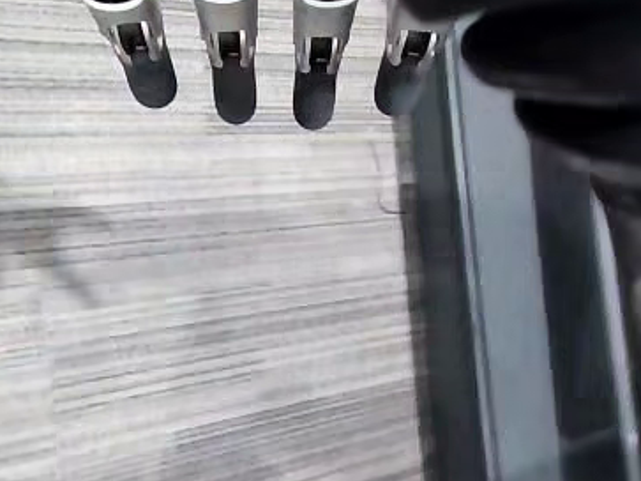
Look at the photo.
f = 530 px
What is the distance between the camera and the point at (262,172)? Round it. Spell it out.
Sixty-three centimetres

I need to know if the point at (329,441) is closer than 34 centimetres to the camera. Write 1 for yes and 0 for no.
0

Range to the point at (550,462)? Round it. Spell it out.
Sixty-eight centimetres

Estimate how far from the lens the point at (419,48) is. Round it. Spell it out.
Thirteen centimetres

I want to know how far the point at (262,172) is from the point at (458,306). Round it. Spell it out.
Twenty-nine centimetres

